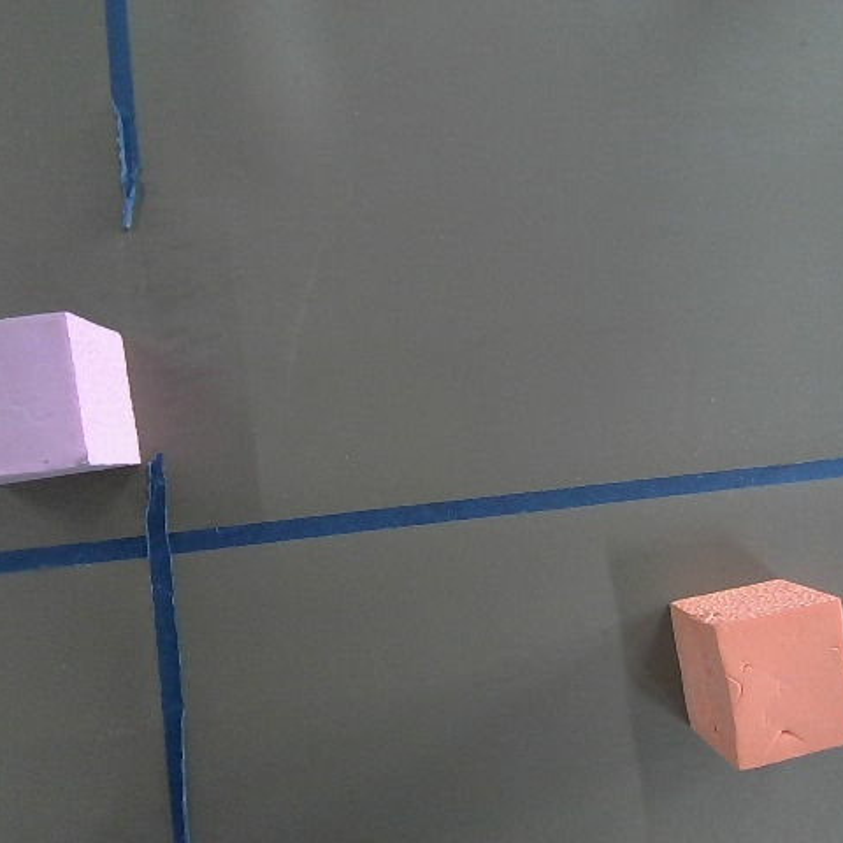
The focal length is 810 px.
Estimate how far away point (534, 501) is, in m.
0.399
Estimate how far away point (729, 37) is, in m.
0.424
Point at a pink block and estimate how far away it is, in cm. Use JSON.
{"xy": [50, 413], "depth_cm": 31.0}
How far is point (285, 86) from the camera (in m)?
0.388
